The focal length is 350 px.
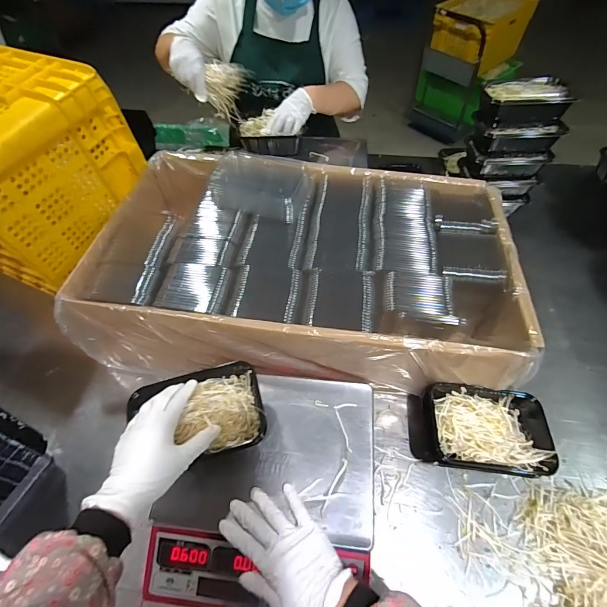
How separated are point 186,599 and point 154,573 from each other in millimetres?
55

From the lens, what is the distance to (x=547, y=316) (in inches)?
30.08

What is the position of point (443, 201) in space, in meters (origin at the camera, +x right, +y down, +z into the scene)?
(0.287, -0.211, 0.708)

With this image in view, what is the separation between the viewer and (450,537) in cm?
54.2

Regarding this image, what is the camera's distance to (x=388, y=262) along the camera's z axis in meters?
0.621

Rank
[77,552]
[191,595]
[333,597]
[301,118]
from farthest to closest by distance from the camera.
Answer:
[301,118] > [191,595] > [333,597] > [77,552]

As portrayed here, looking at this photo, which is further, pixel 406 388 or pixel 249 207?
pixel 249 207

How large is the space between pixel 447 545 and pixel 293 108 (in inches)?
37.34

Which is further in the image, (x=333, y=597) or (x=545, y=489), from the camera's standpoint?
(x=545, y=489)

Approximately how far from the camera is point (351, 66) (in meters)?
0.954

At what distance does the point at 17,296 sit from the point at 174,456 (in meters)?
0.713

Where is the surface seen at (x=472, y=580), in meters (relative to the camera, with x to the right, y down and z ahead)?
(0.245, 0.399, 0.517)

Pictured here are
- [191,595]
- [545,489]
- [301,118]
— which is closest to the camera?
[191,595]

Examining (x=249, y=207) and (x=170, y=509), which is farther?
(x=249, y=207)

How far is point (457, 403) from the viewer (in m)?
0.580

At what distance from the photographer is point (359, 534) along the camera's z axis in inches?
18.15

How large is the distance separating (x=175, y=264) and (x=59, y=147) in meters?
0.296

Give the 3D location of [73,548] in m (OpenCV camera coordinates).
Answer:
(-0.216, 0.229, 0.340)

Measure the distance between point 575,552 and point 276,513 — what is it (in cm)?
43.9

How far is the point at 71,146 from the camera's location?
0.641 m

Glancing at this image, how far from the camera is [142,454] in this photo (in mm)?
423

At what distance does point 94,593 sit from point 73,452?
36.3cm

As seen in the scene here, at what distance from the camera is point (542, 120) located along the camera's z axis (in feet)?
2.390
